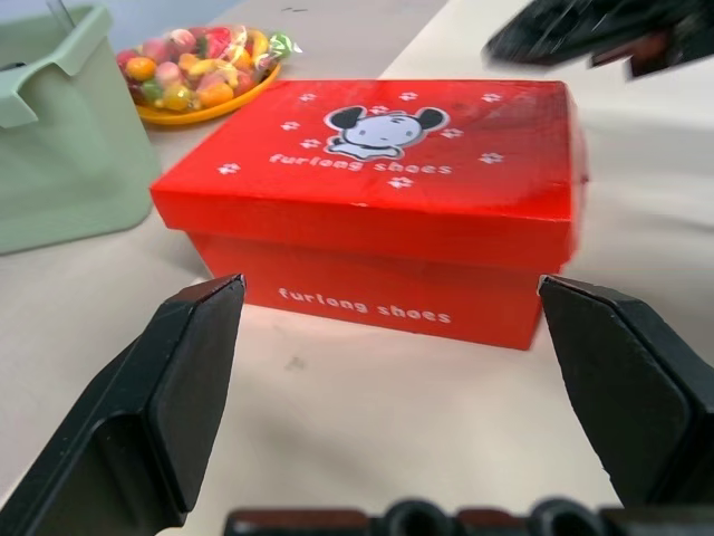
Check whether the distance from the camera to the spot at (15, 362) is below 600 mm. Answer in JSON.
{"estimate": true}
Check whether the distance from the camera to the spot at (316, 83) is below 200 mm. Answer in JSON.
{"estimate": false}
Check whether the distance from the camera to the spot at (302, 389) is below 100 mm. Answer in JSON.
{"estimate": false}
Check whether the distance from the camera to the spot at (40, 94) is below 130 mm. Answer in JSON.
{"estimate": false}
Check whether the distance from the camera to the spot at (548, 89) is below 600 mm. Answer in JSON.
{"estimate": true}
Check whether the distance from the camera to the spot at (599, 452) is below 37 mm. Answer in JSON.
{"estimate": false}
